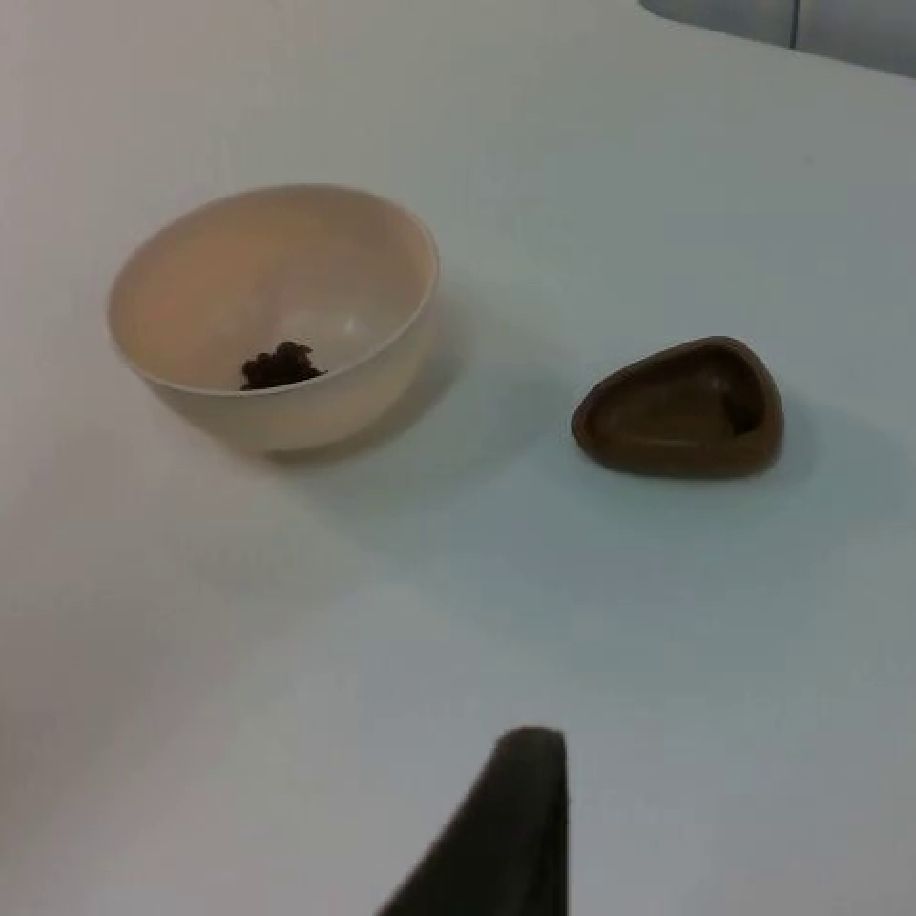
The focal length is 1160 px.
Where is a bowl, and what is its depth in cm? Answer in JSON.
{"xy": [325, 268], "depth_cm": 58.1}
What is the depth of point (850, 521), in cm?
50.3
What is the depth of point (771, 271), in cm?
61.9
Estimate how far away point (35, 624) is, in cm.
48.1
